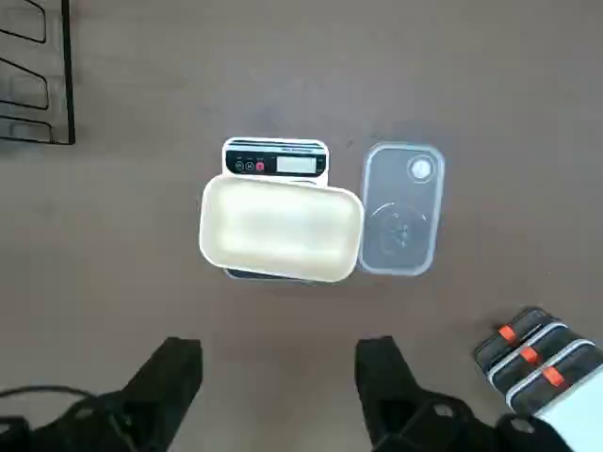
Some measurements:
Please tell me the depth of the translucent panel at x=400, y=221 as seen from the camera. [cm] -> About 53.5 cm.
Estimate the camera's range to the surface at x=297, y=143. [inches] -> Maybe 19.9 in.
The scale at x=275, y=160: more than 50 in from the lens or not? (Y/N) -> N.
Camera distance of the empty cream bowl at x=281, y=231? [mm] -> 511 mm from the camera.
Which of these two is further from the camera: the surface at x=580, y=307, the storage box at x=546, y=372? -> Farther: the surface at x=580, y=307
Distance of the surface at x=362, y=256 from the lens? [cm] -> It's roughly 54.7 cm from the lens.
